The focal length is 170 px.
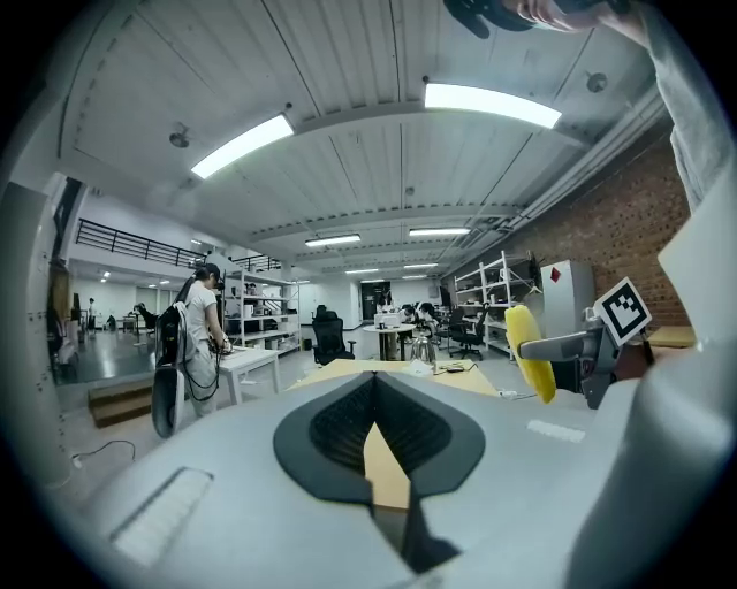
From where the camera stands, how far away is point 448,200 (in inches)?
104.33

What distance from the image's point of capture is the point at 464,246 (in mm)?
4257

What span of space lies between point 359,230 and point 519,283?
11.552 ft

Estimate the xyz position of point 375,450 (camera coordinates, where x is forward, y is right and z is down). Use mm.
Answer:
(386, 17, 452)

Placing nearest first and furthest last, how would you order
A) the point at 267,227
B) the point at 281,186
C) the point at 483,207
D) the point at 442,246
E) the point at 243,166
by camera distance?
the point at 243,166, the point at 281,186, the point at 483,207, the point at 267,227, the point at 442,246

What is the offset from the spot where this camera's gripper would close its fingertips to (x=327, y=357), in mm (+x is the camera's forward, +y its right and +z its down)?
(2345, -637, 947)

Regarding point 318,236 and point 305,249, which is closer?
point 318,236

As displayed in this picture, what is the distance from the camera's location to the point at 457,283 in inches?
195.05

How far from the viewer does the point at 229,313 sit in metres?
3.027

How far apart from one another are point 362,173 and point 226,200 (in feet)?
7.100

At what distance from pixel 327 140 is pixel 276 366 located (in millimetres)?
2347

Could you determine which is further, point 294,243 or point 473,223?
point 294,243

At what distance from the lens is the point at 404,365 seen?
3.617 feet

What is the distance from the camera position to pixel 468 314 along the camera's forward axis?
482.9 centimetres

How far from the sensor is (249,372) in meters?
2.663

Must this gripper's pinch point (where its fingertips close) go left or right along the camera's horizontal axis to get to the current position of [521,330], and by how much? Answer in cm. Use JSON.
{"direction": "right", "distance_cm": 21.8}

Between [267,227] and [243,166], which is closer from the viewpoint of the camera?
[243,166]

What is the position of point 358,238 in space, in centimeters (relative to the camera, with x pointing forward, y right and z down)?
(328.3, -21.5, -100.7)

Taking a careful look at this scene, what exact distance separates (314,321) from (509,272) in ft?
11.614

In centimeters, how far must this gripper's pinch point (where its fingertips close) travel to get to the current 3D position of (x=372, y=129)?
208.5

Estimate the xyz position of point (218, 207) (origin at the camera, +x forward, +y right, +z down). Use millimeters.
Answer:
(2192, -2538, -1391)

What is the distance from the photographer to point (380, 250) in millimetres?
4758

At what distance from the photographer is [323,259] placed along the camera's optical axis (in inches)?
190.25

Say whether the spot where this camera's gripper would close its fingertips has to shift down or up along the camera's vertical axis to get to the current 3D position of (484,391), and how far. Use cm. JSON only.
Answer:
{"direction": "down", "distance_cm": 40.0}

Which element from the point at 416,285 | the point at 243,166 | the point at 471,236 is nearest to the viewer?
the point at 243,166

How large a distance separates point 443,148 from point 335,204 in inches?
71.77

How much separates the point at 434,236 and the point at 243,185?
4176 mm
